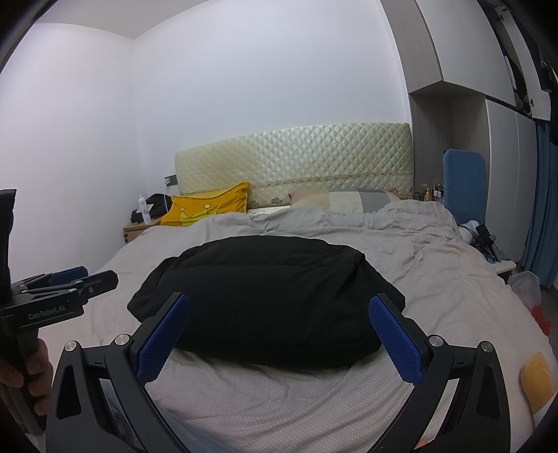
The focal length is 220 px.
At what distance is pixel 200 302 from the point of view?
0.354 m

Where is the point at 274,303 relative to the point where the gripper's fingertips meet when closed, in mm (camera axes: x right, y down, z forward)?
(-9, 81, 207)

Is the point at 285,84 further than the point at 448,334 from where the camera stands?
Yes

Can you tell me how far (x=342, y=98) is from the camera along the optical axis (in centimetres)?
119.2

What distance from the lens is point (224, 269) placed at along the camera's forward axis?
40.8 cm

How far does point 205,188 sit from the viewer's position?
149.9 cm

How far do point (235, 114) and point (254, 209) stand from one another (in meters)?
0.710

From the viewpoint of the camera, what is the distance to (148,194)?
1.729 meters

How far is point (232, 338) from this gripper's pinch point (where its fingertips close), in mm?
249

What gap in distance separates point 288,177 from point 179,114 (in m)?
1.041

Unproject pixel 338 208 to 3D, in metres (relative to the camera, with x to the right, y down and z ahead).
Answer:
(0.298, -0.112, 1.050)

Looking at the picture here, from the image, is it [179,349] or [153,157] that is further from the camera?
[153,157]

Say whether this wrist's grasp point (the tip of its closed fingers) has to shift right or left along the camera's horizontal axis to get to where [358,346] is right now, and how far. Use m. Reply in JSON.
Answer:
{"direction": "right", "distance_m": 0.126}

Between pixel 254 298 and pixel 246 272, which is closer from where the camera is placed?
pixel 254 298

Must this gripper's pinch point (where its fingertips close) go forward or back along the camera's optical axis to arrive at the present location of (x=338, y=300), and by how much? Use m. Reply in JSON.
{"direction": "forward", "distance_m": 0.202}

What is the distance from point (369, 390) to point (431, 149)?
4.927 feet

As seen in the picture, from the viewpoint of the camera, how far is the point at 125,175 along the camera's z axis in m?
1.443

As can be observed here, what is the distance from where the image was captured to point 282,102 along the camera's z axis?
126.8 centimetres

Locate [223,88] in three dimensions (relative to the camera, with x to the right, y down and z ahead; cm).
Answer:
(-41.2, -104.7, 128.4)

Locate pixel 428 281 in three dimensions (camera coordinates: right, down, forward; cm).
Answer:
(42.3, 14.1, 49.0)

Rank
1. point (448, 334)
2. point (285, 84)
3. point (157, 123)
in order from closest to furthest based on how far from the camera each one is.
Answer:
point (448, 334)
point (285, 84)
point (157, 123)

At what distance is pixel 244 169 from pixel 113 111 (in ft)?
4.348

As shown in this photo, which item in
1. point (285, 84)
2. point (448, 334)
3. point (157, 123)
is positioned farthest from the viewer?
point (157, 123)

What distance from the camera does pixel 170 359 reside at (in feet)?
1.195

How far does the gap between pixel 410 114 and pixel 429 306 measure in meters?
1.285

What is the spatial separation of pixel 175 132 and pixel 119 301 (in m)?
1.404

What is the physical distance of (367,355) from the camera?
1.080ft
